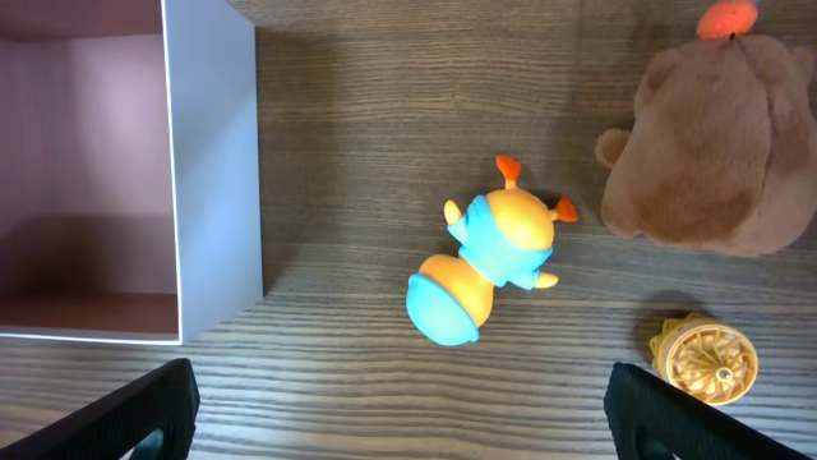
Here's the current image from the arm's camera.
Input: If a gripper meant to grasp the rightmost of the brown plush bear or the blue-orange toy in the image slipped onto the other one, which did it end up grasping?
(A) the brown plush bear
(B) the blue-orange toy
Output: B
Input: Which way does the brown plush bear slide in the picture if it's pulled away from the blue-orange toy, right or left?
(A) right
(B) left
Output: A
